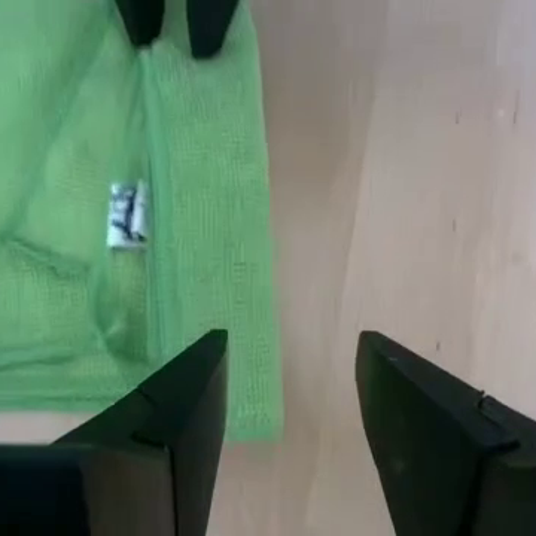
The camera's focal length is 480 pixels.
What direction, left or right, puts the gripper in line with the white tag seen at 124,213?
Left
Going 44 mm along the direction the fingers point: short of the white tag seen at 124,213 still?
Yes
